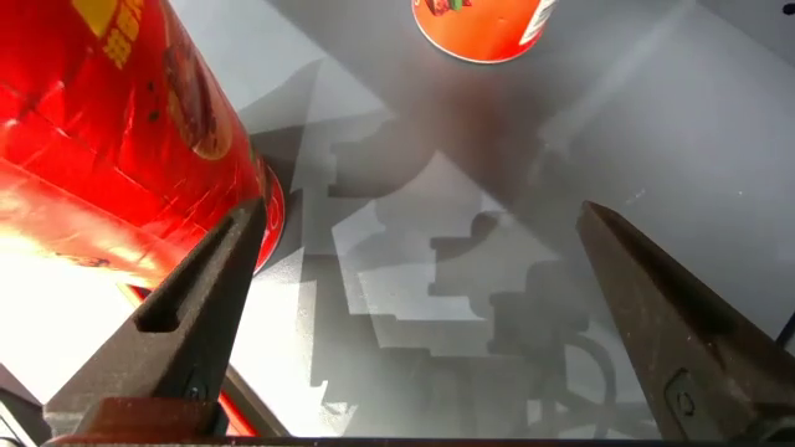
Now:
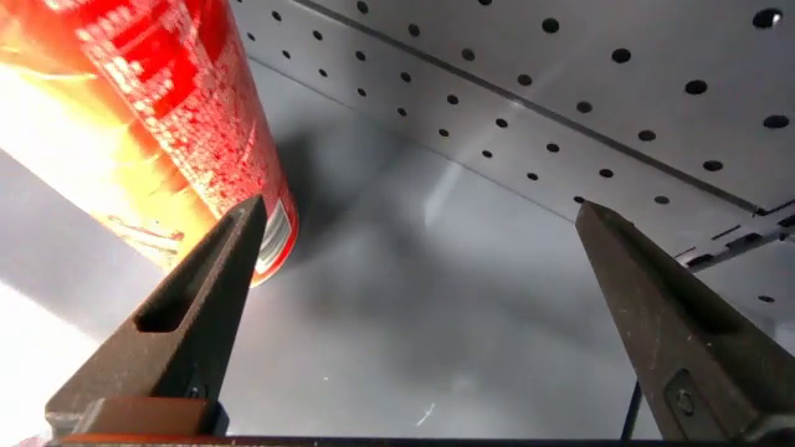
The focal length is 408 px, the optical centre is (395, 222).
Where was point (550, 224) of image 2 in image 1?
[745, 67]
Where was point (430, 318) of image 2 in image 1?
[606, 120]
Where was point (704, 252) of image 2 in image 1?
out of view
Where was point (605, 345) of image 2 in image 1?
[774, 191]
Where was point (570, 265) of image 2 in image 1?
[754, 111]
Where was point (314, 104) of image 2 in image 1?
out of view
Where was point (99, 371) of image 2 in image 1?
on the gripper
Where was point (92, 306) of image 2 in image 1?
[290, 44]
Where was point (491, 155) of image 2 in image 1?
out of view
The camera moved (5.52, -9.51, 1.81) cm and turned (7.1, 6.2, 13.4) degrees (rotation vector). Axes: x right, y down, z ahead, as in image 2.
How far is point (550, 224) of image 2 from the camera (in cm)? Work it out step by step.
Same point in image 1: (745, 67)
Lens distortion: small
With the camera's turn undone = (745, 67) rotated by (-7.1, -6.2, -13.4) degrees = (628, 69)
Disparity in y = 69 - 224 = -155 px
Pixels from centre = 69 - 222 = -153 px
Depth = (focal length * move down - pixels from centre * move ahead) / disparity = (408 * (-9.51) - (-153) * 1.81) / (-155) = (-3880.08 - (-276.93)) / (-155) = -3603.15 / (-155) = 23.2 cm
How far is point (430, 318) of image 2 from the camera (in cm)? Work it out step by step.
Same point in image 1: (606, 120)
Lens distortion: small
With the camera's turn undone = (606, 120) rotated by (-7.1, -6.2, -13.4) degrees = (527, 138)
Disparity in y = 138 - 318 = -180 px
Pixels from centre = 138 - 222 = -84 px
Depth = (focal length * move down - pixels from centre * move ahead) / disparity = (408 * (-9.51) - (-84) * 1.81) / (-180) = (-3880.08 - (-152.04)) / (-180) = -3728.04 / (-180) = 20.7 cm
